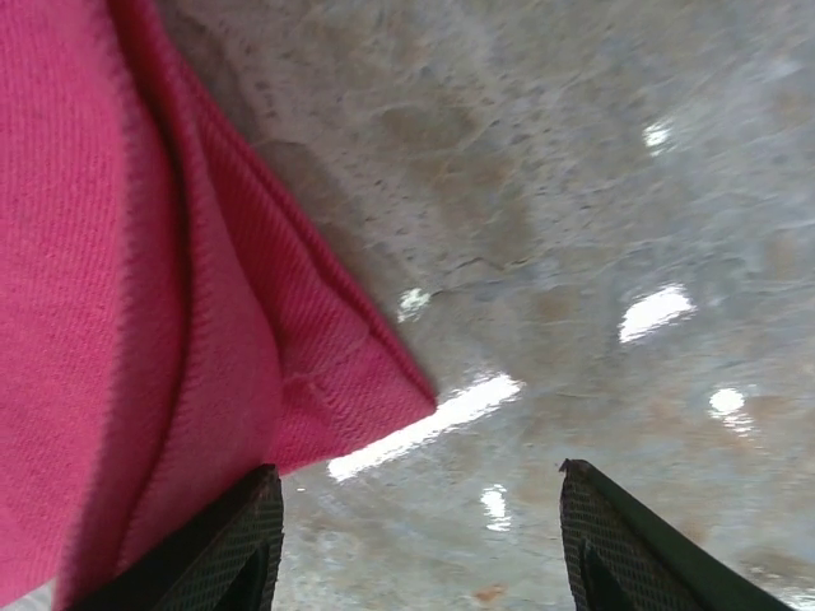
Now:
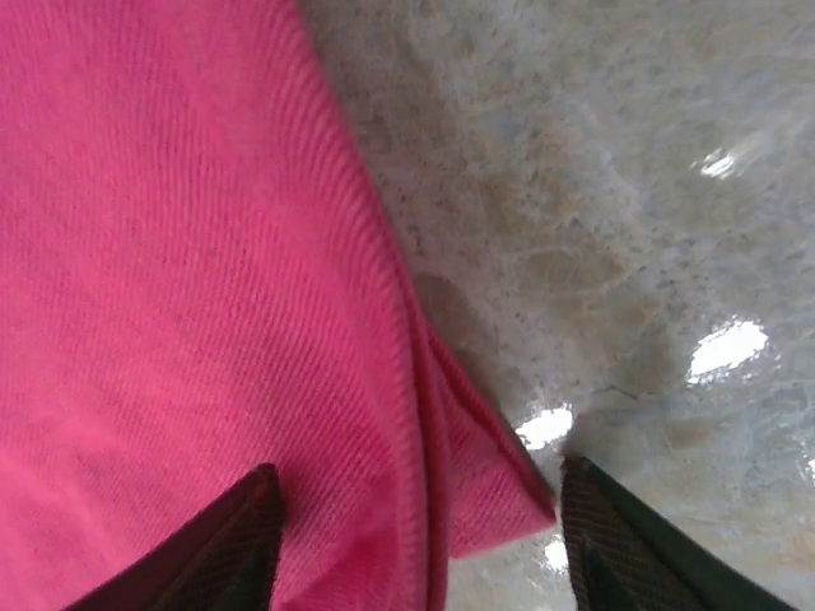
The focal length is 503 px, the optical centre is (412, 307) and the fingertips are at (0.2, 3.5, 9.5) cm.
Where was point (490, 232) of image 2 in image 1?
[342, 87]
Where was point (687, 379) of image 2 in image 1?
[548, 245]
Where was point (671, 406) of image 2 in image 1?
[536, 275]
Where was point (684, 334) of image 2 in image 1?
[541, 194]
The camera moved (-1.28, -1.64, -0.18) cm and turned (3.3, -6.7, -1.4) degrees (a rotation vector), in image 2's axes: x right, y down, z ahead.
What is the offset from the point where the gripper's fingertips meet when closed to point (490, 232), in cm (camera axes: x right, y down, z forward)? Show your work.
Same point in image 1: (342, 87)
Lens distortion: small
Without the rotation = (342, 87) rotated by (-3.3, 6.7, 1.4) degrees = (407, 122)
Shift in y = 122 − 232 = -110 px
Pixels from centre = 122 − 307 = -185 px
Depth = (focal length × move down − pixels from centre × move ahead) ÷ shift = (503 × (-1.64) − (-185) × (-0.18)) ÷ (-110) = (-824.92 − 33.3) ÷ (-110) = -858.22 ÷ (-110) = 7.8 cm
Right of the camera = (x − centre x) × depth ÷ focal length = (490 − 412) × 7.8 ÷ 503 = 1.2 cm
Down from the camera = (y − centre y) × depth ÷ focal length = (232 − 307) × 7.8 ÷ 503 = -1.2 cm
Offset = (right, down, depth) − fingertips = (1.2, -1.2, 7.8) − (0.2, 3.5, 9.5) = (1.0, -4.7, -1.7) cm
Would closing now pinch that exact spot? no
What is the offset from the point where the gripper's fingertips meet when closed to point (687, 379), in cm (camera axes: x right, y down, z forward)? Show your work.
Same point in image 1: (548, 245)
Lens distortion: small
Without the rotation = (548, 245) rotated by (-3.3, 6.7, 1.4) degrees = (614, 277)
Shift in y = 277 − 379 = -102 px
Pixels from centre = 277 − 307 = -30 px
Depth = (focal length × move down − pixels from centre × move ahead) ÷ shift = (503 × (-1.64) − (-30) × (-0.18)) ÷ (-102) = (-824.92 − 5.4) ÷ (-102) = -830.32 ÷ (-102) = 8.1 cm
Right of the camera = (x − centre x) × depth ÷ focal length = (687 − 412) × 8.1 ÷ 503 = 4.4 cm
Down from the camera = (y − centre y) × depth ÷ focal length = (379 − 307) × 8.1 ÷ 503 = 1.2 cm
Offset = (right, down, depth) − fingertips = (4.4, 1.2, 8.1) − (0.2, 3.5, 9.5) = (4.2, -2.3, -1.4) cm
Would closing now pinch that exact spot? no
